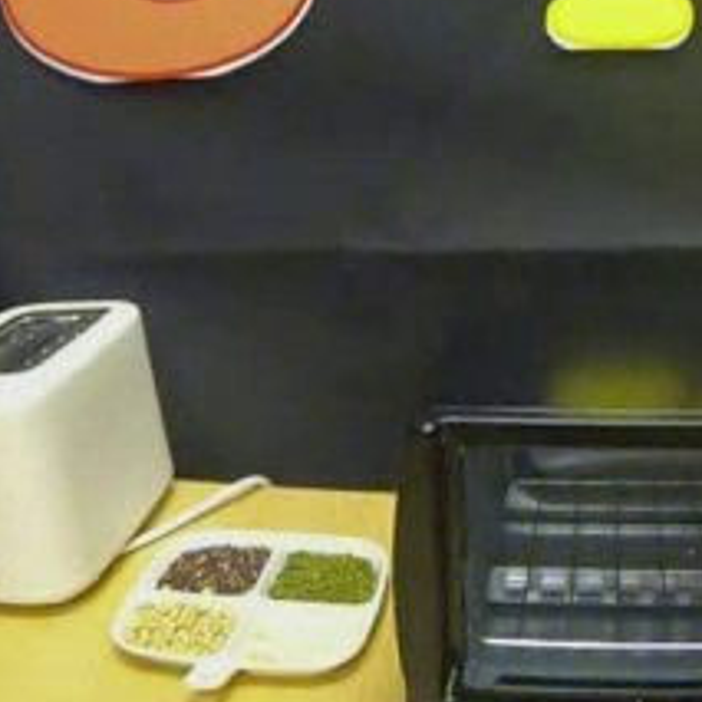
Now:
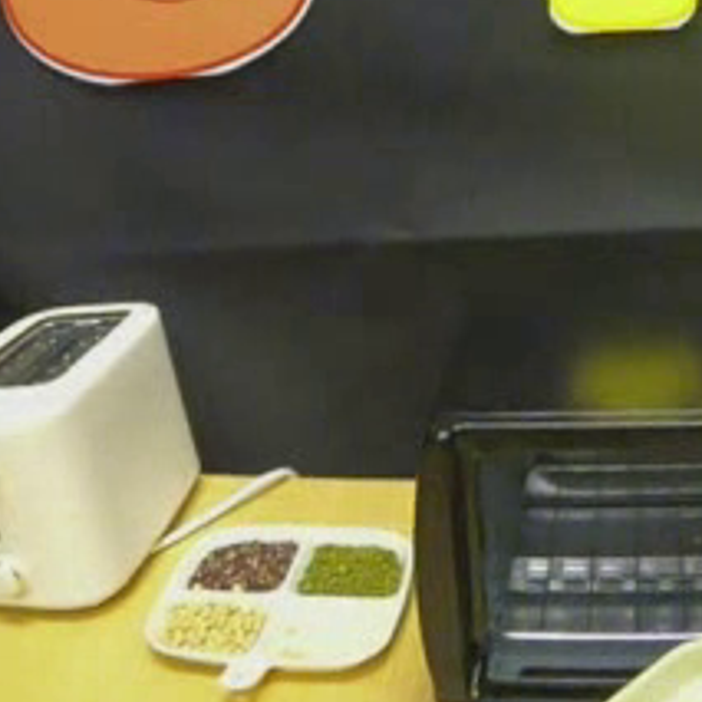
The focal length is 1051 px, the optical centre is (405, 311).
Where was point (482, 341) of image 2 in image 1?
[467, 345]
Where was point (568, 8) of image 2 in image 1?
[564, 23]
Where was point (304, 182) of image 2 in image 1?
[292, 188]
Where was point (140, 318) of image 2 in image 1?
[119, 315]
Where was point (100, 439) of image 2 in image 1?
[74, 432]
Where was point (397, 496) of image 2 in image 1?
[372, 506]
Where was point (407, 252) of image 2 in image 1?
[392, 261]
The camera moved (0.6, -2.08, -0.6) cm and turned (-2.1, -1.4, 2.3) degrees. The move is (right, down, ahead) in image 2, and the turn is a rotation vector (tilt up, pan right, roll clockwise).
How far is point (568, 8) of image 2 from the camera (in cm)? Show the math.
In image 1: (564, 23)
Lens distortion: too large to triangulate
Depth: about 72.6 cm
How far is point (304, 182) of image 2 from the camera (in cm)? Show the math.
In image 1: (292, 188)
Lens distortion: too large to triangulate
Depth: about 78.5 cm
